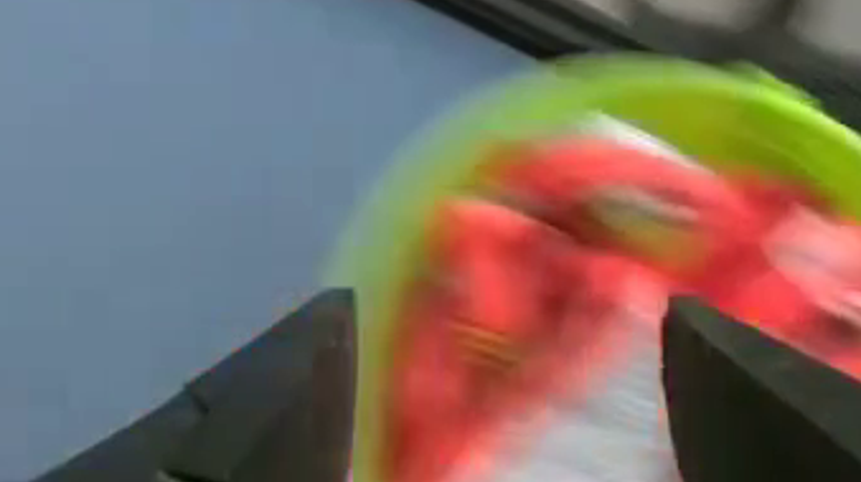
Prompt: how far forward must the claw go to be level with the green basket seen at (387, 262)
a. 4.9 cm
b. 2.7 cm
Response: a. 4.9 cm

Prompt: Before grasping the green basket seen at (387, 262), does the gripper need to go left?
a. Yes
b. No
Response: a. Yes

